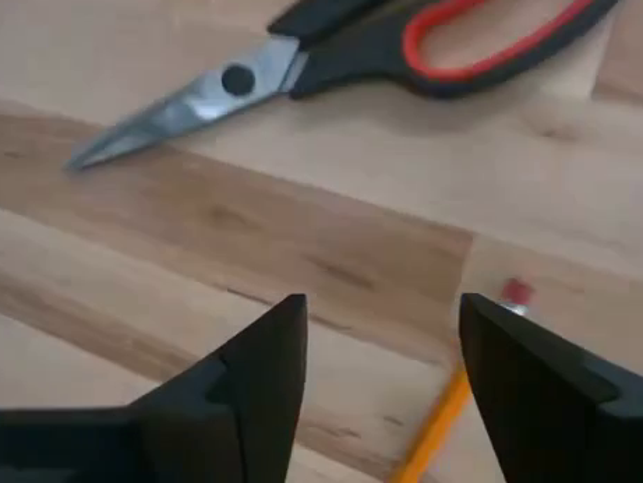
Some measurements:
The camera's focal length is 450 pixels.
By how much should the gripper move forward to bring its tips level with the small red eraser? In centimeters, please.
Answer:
2.1 cm
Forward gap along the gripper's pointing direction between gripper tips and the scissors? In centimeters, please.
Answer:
4.8 cm
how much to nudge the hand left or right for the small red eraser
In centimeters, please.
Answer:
right: 3.9 cm
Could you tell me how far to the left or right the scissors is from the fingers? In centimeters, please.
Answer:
left: 1.8 cm
